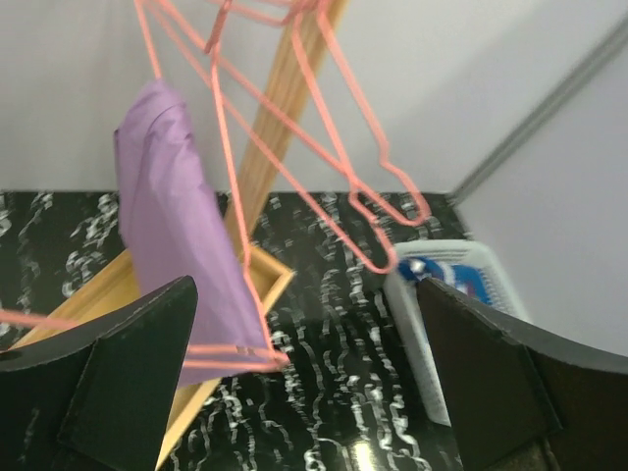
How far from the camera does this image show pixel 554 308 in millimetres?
829

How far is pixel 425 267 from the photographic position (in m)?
0.64

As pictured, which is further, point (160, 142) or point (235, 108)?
point (235, 108)

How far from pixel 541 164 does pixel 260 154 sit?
678 mm

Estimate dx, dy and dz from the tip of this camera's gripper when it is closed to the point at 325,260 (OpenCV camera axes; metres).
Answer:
(0.022, 0.024, 0.634)

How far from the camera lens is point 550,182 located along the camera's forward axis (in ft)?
2.72

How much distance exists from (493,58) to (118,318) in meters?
0.77

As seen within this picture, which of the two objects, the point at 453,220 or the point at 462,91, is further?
the point at 453,220

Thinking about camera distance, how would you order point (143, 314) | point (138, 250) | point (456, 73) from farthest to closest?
point (456, 73)
point (138, 250)
point (143, 314)

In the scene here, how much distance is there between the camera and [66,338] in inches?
3.42

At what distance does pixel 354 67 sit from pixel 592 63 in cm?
49.4

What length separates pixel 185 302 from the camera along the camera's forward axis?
0.442 feet

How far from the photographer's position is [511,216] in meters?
0.92

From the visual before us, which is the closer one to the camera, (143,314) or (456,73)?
(143,314)

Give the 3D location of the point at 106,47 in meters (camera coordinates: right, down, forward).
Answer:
(-0.266, -0.244, 0.481)

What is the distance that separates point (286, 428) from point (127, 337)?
55.6 cm

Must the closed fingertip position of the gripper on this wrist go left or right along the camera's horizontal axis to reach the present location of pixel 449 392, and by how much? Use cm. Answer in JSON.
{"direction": "right", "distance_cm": 4.4}

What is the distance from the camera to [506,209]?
92.7cm

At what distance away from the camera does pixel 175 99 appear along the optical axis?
1.131ft

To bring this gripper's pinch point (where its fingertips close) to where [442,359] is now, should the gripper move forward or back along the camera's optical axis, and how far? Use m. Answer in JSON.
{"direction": "back", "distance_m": 0.024}

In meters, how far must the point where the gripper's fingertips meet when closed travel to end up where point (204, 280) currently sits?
0.19

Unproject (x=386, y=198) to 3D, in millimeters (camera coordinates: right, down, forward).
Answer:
(176, -101, 956)

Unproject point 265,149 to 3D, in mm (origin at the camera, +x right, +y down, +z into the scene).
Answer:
(-62, -111, 475)

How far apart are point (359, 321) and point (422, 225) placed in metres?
0.34

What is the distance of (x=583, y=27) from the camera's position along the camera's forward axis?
676 mm

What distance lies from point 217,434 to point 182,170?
0.40m

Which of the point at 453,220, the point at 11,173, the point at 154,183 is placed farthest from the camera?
the point at 453,220
